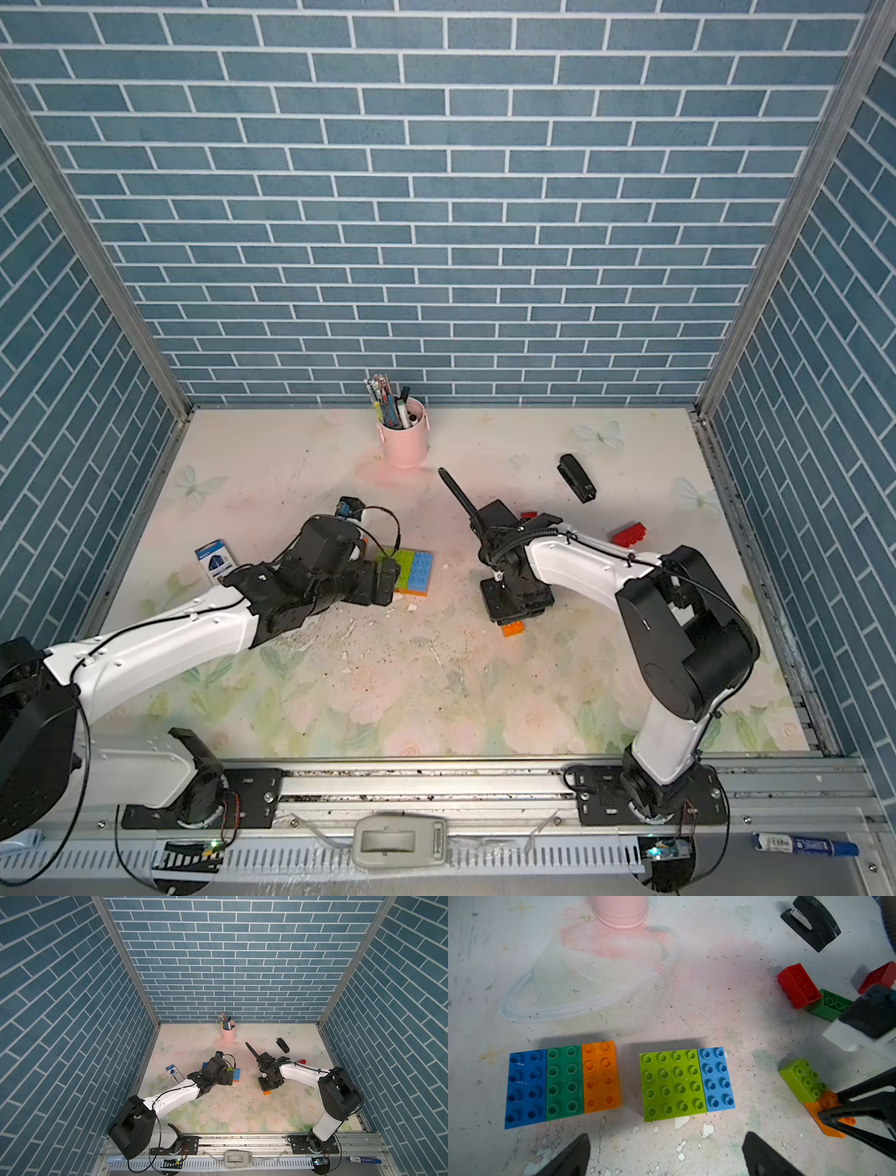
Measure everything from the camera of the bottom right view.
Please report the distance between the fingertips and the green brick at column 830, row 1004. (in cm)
31.5 cm.
